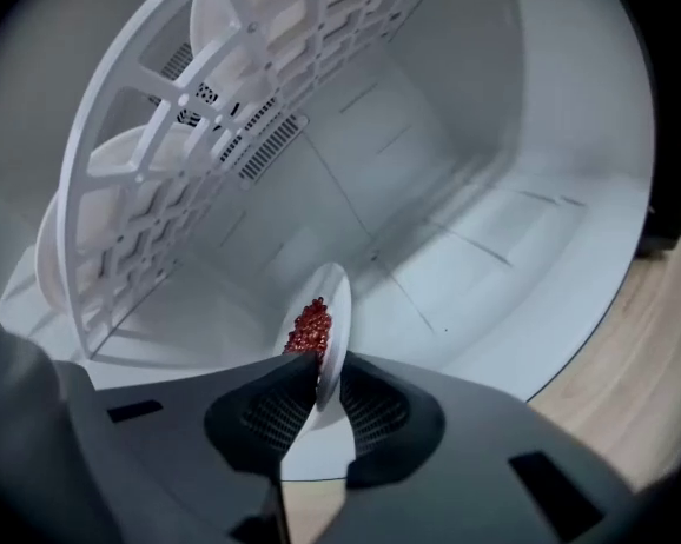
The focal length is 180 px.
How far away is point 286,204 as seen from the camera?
185 mm

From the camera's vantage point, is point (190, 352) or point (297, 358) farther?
point (190, 352)

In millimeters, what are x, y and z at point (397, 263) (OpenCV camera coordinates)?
(52, -8, 160)

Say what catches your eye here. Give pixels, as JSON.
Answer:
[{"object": "white plate", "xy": [331, 303]}, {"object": "white wire shelf", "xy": [189, 161]}]

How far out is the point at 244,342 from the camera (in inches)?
7.65

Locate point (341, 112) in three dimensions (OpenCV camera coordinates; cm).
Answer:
(0.3, -16.4, 14.5)

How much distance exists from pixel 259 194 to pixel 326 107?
0.12 meters

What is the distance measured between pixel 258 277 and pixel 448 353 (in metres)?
0.22

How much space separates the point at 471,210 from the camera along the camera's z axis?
0.13m

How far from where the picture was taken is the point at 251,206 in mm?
179

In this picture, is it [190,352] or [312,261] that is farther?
[312,261]

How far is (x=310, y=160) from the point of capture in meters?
0.17

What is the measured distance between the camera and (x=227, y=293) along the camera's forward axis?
8.49 inches

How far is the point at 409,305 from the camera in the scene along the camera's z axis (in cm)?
12.5

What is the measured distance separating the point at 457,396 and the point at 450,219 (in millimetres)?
140

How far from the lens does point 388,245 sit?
185mm

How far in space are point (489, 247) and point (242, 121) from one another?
0.18 meters

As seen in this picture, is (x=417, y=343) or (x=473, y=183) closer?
(x=417, y=343)
